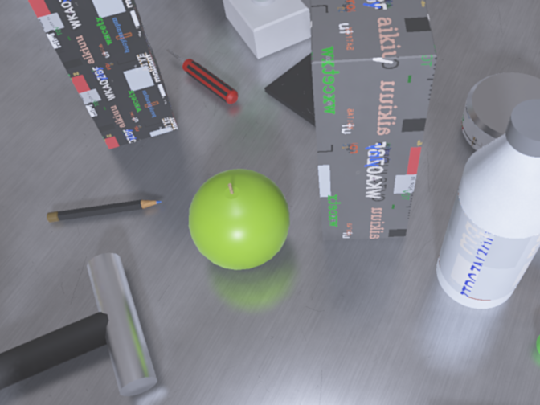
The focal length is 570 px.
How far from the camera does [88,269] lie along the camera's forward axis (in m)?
0.459

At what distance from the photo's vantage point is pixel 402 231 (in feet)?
1.501

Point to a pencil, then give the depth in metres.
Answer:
(99, 210), 0.505 metres

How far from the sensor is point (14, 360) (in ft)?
1.370

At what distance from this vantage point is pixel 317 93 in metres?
0.330

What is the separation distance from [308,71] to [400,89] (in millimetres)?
263

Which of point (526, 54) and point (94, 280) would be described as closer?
point (94, 280)

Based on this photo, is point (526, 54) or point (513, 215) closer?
point (513, 215)

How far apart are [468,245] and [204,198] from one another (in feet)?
0.627

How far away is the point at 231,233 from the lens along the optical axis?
1.353 ft

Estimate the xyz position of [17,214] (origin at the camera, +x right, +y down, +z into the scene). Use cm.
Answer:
(-22.8, 1.1, 52.3)

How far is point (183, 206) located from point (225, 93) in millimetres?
126

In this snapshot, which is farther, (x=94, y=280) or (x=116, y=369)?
(x=94, y=280)

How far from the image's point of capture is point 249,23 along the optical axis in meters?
0.577

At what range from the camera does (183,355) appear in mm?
431

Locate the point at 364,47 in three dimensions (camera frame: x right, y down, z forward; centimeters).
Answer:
(5.2, -8.6, 31.3)

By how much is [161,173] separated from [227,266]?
0.458 ft

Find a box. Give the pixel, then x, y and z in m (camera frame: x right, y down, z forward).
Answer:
(370,111), at (0.060, -0.055, 0.341)

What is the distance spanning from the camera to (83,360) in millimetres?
438

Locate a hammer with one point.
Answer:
[67, 345]
